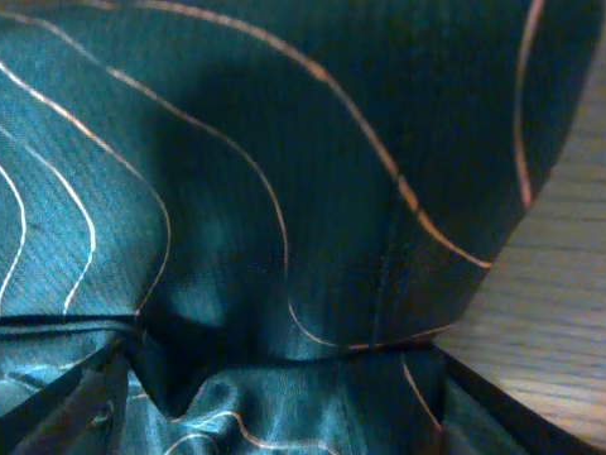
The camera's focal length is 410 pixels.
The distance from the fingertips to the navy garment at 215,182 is 4.7 cm.
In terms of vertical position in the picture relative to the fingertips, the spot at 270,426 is further down.
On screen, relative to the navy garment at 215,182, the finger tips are lower.
